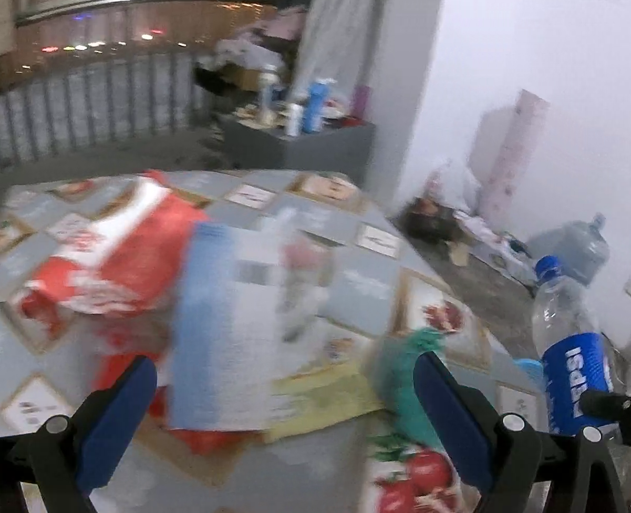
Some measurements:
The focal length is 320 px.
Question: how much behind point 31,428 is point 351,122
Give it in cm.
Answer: 106.8 cm behind.

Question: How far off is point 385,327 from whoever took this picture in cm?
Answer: Around 33.7 cm.

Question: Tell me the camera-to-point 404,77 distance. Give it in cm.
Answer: Maybe 122.4 cm.

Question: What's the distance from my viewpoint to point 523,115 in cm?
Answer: I'd say 115.5 cm.

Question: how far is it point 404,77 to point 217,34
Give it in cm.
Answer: Around 144.4 cm.

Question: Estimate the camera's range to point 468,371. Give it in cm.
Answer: I'd say 30.4 cm.

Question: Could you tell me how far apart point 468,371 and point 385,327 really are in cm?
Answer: It comes to 10.7 cm.

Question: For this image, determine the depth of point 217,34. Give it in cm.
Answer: Looks like 180.9 cm.

